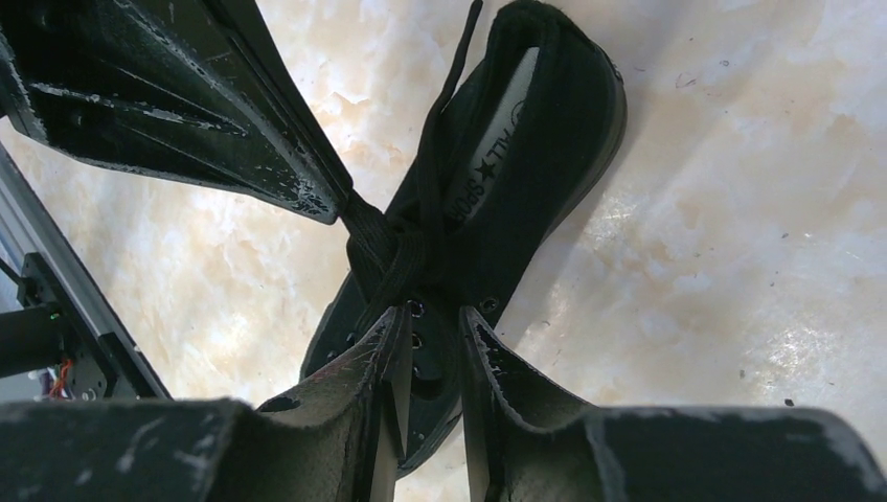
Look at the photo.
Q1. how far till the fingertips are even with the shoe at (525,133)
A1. Around 0.039 m.

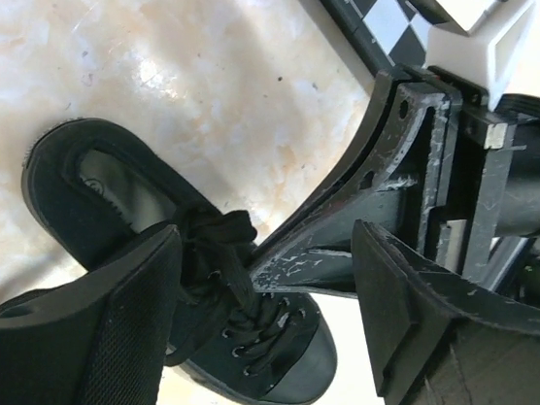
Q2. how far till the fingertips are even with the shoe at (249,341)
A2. Around 0.008 m.

